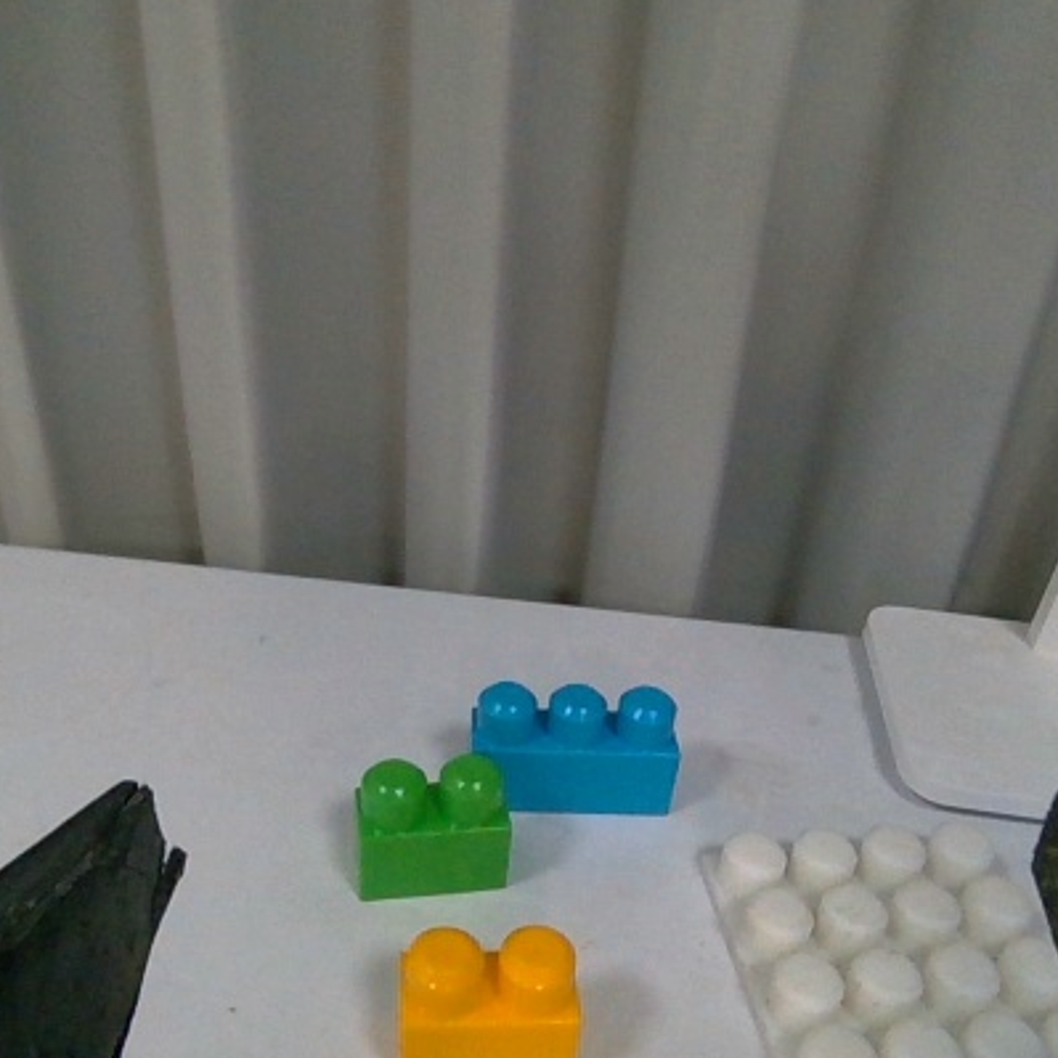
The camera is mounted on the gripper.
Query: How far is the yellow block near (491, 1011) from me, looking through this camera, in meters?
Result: ~0.367 m
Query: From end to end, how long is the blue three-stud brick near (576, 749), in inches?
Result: ~3.8 in
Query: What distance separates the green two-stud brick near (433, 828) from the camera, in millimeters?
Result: ~440 mm
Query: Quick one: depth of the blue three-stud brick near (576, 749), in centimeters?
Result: ~48.8 cm
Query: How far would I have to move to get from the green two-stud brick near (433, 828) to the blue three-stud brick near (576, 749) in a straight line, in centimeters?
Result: ~8.4 cm
